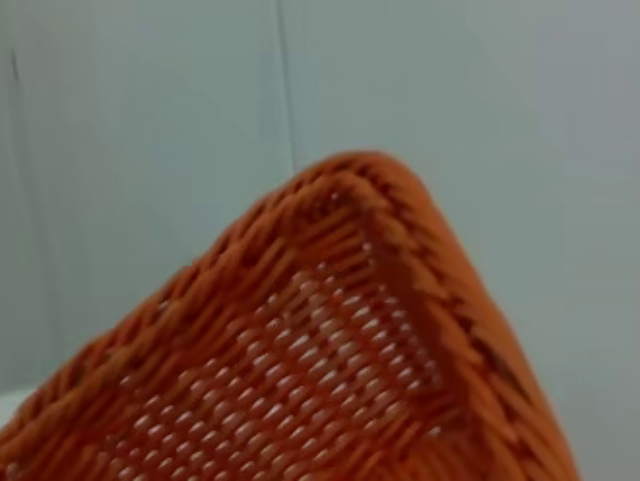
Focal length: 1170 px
Comparing how far the spot at (460, 88) and the spot at (264, 88) are from the camera, the farther is the spot at (264, 88).
The distance from the camera to the spot at (361, 57) is fifty-six centimetres.
The camera's distance to the spot at (76, 138) is greater than its distance to the spot at (576, 301) by fifty-six centimetres.
The depth of the spot at (6, 173) is one hundred fourteen centimetres.
